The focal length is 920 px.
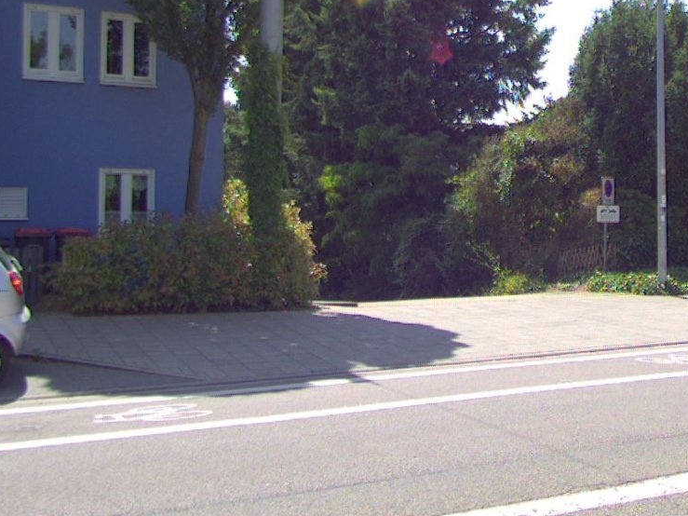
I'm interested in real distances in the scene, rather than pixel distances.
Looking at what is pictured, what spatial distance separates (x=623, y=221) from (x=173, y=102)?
32.4 feet

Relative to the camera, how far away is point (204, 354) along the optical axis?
10486mm

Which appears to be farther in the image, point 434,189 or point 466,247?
point 434,189

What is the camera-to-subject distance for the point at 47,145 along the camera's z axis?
54.8ft

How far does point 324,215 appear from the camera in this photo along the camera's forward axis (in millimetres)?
33718

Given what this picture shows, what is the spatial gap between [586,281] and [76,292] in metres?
10.6

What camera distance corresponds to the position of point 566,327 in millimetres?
12483

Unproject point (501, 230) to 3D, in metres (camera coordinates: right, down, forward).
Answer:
(4.43, -0.73, 25.34)

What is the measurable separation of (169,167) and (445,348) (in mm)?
8269

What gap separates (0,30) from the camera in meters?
16.3

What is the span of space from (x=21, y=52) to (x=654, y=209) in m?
11.9

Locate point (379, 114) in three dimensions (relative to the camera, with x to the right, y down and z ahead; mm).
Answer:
(1312, -4927, 32539)

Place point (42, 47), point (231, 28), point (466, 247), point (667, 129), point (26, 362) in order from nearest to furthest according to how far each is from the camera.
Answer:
point (26, 362), point (231, 28), point (42, 47), point (667, 129), point (466, 247)

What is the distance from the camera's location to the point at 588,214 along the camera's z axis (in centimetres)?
2024

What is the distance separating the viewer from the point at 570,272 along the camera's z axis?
20.9m

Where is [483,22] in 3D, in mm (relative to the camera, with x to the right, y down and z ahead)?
(5407, -8737, 34595)

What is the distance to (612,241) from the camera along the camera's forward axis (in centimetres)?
1964

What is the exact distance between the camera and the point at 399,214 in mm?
30269

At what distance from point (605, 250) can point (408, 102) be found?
38.9 ft

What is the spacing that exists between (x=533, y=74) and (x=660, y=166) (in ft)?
53.3

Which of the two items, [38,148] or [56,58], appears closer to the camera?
[38,148]

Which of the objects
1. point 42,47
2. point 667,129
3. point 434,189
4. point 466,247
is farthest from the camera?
point 434,189

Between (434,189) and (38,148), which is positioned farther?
(434,189)
